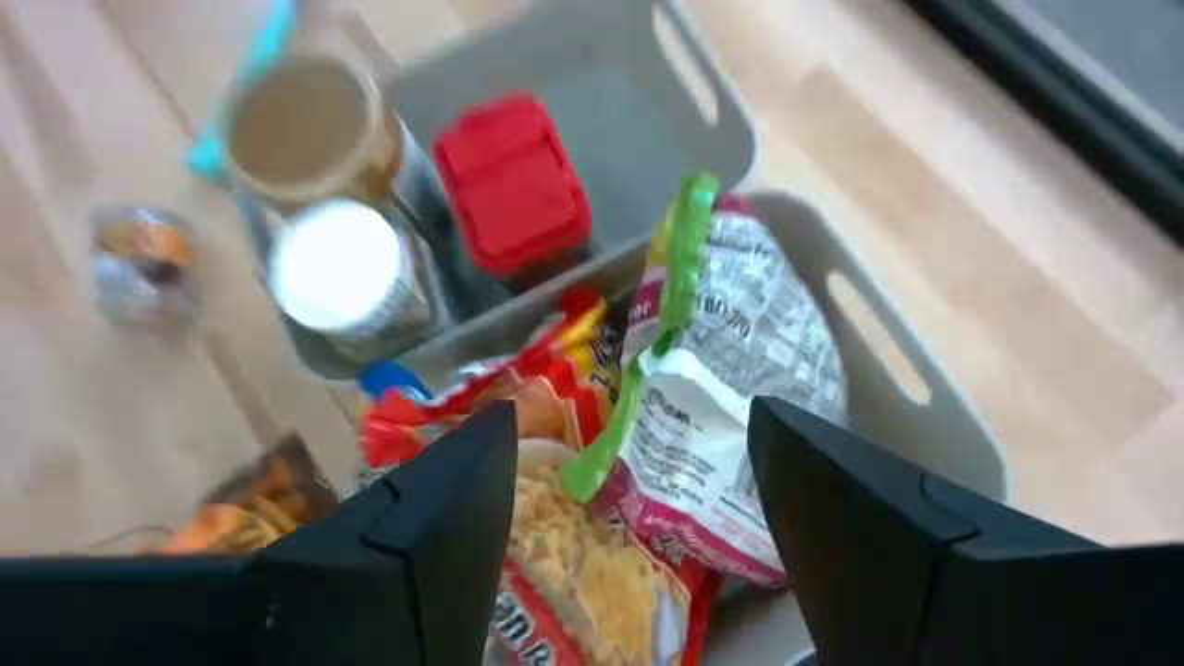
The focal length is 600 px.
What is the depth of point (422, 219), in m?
0.253
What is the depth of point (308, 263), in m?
0.196
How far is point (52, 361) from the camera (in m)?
0.325
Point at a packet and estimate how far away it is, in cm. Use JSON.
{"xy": [729, 341], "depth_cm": 18.6}
